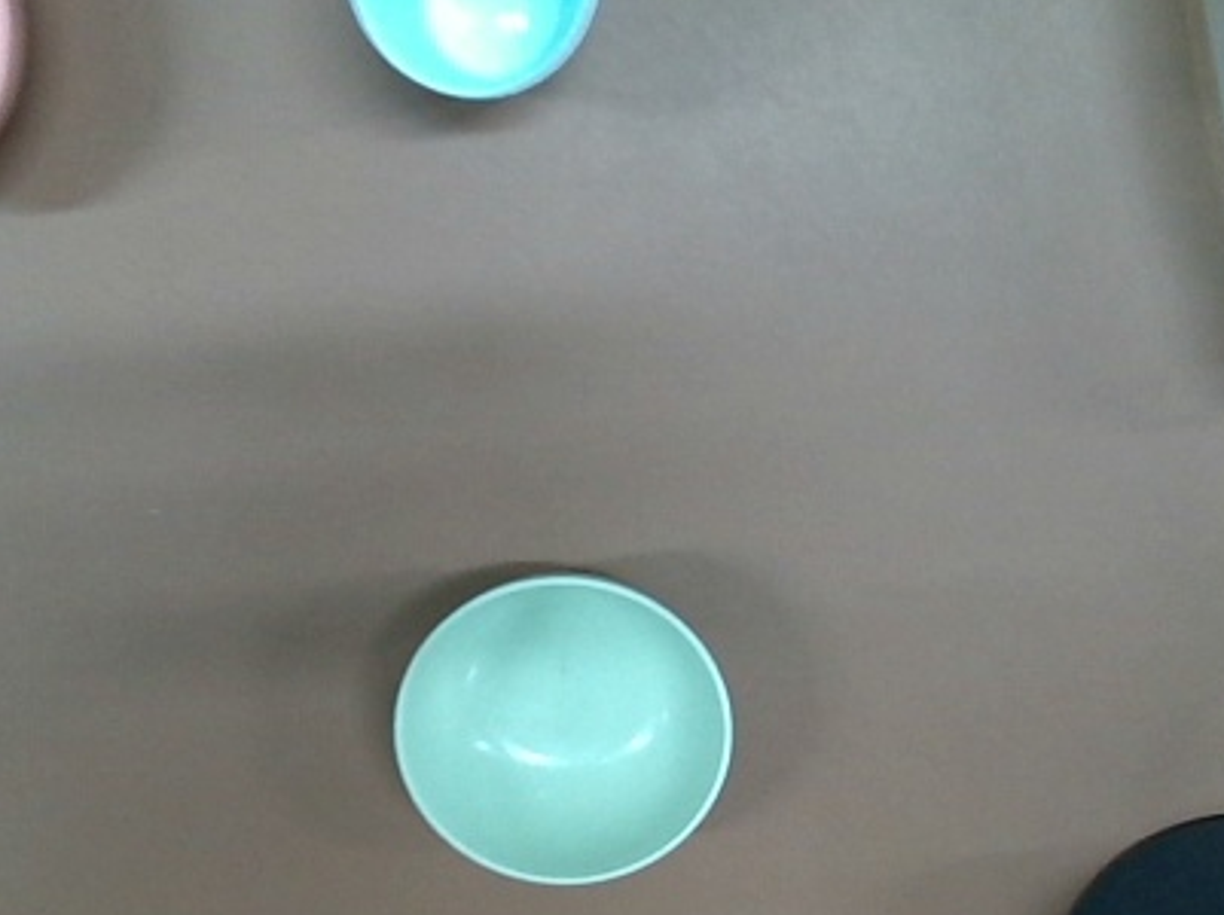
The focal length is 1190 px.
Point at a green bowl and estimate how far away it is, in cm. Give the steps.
Position in the image: (566, 712)
Edge pixels: (395, 730), (731, 730)
Apparent size = 731 - 395 = 336 px
Real size ≈ 13.9 cm
Distance from the camera = focal length * real size / apparent size = 1190 * 13.9 / 336 = 49.2 cm
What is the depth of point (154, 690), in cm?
52.1
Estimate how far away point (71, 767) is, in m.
0.535
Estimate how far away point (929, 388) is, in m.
0.468
